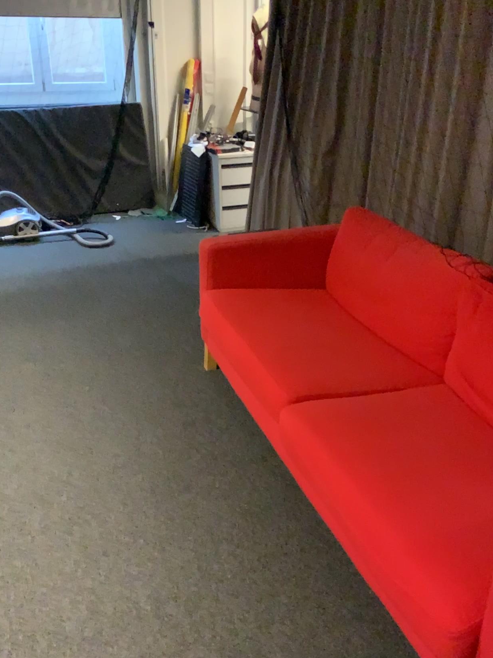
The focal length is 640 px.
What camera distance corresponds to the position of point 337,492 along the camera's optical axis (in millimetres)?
1638

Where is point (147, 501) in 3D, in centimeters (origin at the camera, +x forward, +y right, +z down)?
(219, -33, 58)

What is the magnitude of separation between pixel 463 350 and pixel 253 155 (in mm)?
2495

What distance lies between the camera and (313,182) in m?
3.62

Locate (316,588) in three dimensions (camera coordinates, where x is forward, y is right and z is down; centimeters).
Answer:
(184, 20, 74)

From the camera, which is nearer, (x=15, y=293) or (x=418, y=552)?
(x=418, y=552)

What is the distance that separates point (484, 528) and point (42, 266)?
3.56 meters

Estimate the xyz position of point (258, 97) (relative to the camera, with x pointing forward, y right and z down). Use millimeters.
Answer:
(4039, 81, -1482)

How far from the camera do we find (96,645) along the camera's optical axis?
168 centimetres

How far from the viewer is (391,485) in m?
1.61

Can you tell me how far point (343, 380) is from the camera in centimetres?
212

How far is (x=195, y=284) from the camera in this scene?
12.6ft

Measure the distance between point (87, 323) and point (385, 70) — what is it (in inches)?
79.3

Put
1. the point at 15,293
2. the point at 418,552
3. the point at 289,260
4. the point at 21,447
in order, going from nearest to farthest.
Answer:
the point at 418,552 < the point at 21,447 < the point at 289,260 < the point at 15,293

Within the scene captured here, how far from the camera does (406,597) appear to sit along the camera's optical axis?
4.52 feet

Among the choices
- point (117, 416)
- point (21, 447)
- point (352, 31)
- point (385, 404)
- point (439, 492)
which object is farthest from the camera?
point (352, 31)

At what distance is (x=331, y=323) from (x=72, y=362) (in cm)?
130

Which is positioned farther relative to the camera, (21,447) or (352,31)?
(352,31)

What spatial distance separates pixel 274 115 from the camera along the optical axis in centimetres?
392

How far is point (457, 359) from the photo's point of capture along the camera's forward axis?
84.2 inches

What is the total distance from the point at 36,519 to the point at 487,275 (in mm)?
1717

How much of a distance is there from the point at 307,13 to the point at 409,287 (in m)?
2.00

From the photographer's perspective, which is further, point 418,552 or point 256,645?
point 256,645
